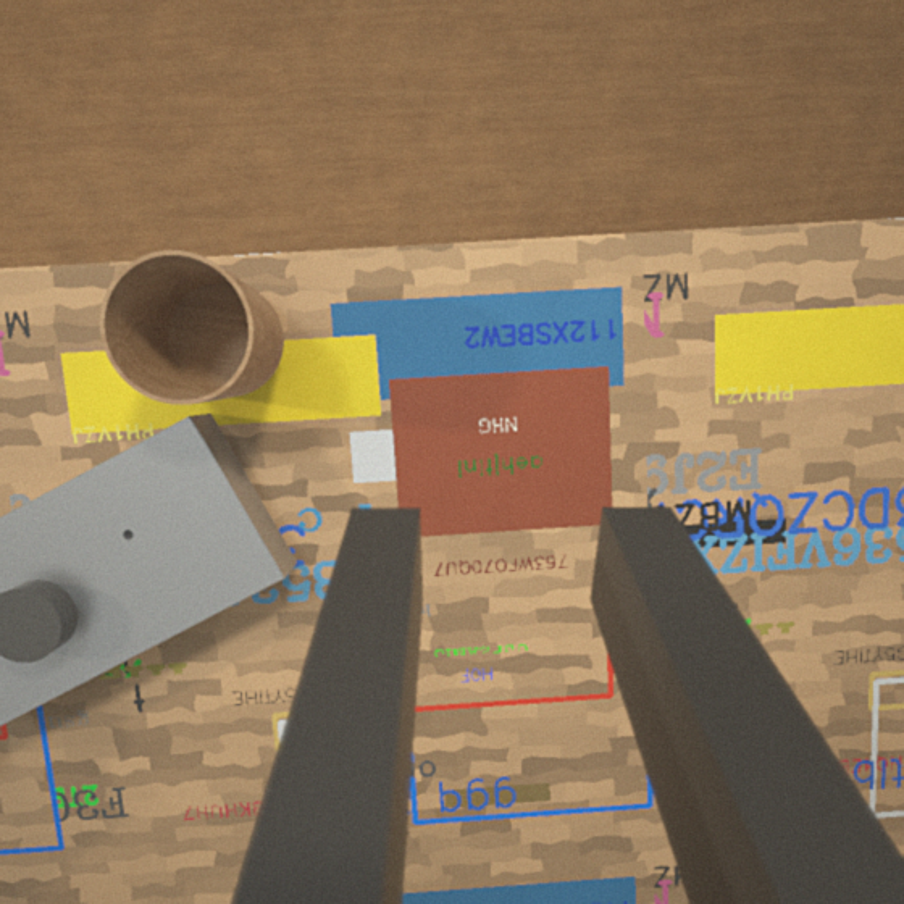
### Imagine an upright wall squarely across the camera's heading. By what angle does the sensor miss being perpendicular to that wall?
7°

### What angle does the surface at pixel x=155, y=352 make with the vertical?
3°

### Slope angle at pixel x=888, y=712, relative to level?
0°

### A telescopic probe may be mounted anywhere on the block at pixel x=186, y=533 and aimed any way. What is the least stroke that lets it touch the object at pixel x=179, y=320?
0.008 m

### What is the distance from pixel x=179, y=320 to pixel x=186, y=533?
0.106 m

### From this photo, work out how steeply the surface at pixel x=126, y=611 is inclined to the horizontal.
0°

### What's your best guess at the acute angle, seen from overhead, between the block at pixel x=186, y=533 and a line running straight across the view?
28°

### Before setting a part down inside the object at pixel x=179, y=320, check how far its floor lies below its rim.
0.051 m

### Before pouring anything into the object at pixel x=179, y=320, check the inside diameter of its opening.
0.059 m

